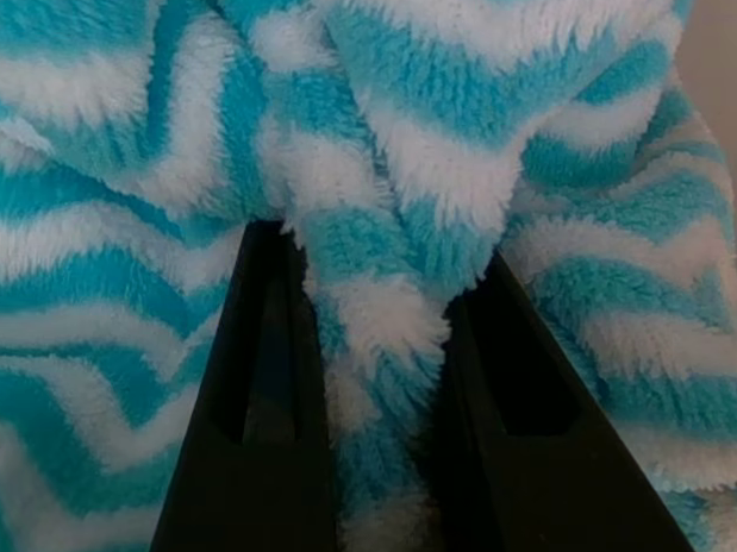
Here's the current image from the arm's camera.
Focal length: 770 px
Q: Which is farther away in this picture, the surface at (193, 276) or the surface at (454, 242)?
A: the surface at (193, 276)
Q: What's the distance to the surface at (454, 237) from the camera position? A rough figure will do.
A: 99 millimeters
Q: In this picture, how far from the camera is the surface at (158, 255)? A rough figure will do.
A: 123 millimeters
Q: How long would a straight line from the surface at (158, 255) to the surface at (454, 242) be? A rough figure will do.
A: 51 millimeters
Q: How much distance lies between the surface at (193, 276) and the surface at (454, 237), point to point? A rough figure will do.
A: 48 millimeters
